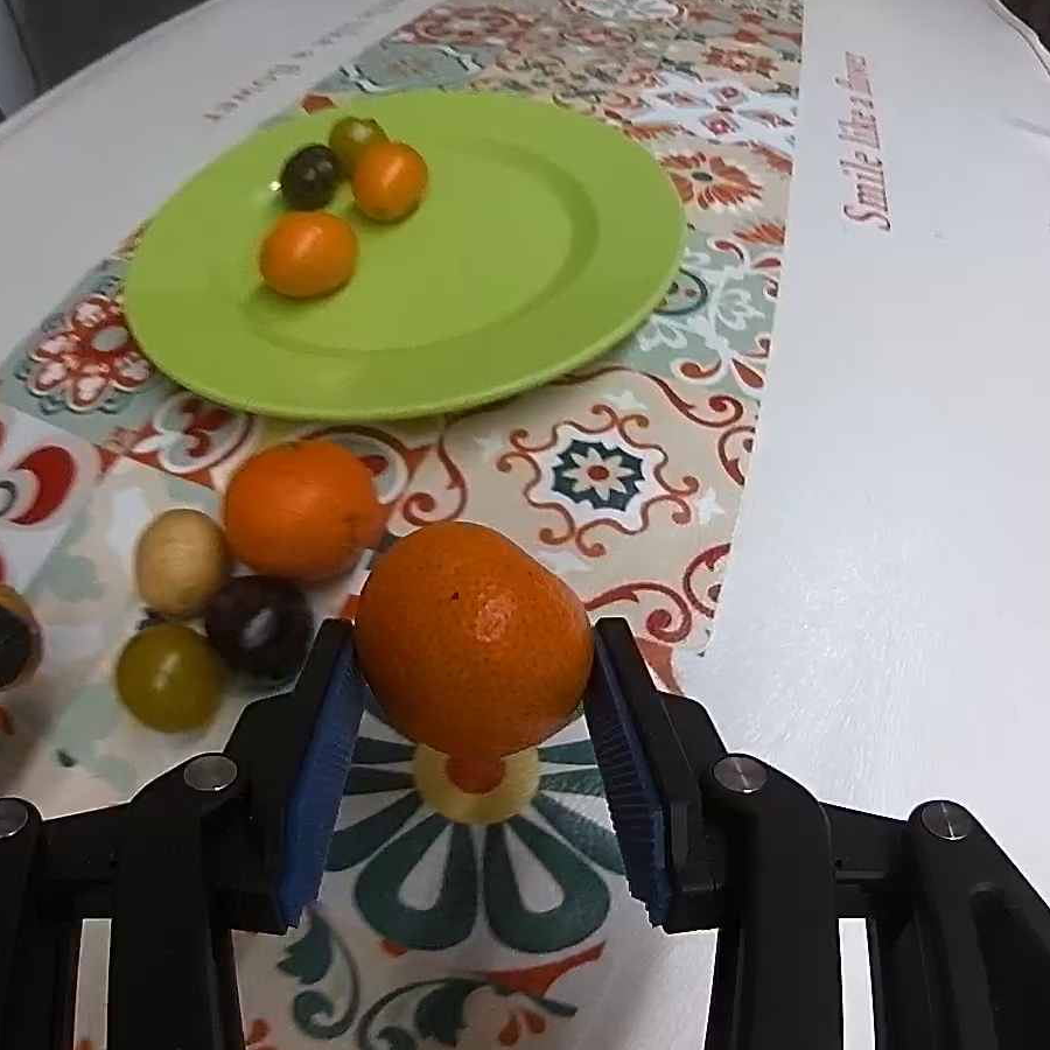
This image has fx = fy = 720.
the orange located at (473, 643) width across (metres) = 0.039
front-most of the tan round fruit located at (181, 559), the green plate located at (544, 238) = tan round fruit
